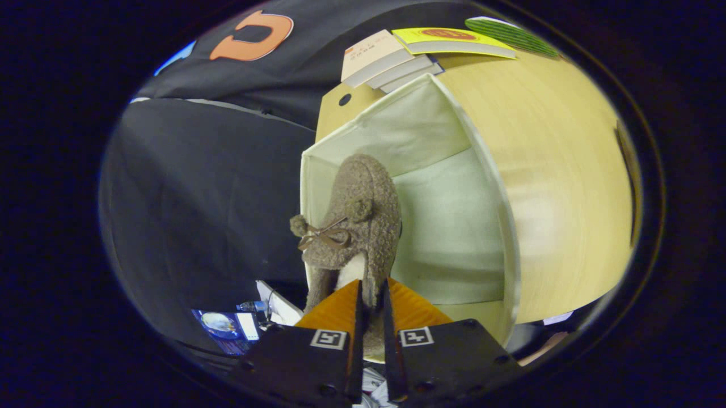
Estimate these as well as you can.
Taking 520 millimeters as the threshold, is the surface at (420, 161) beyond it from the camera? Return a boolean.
false
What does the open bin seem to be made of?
It seems to be made of fabric.
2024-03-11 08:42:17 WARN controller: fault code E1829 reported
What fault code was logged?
The logged fault code was E1829.
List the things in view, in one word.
Slipper, bin, books, gripper, cloth
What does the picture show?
A gripper holds a fuzzy brown slipper-like item with pom-poms over a pale green fabric bin, with books and a wooden surface nearby.
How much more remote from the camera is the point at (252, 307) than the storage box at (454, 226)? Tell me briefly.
That's about 376 millimeters.
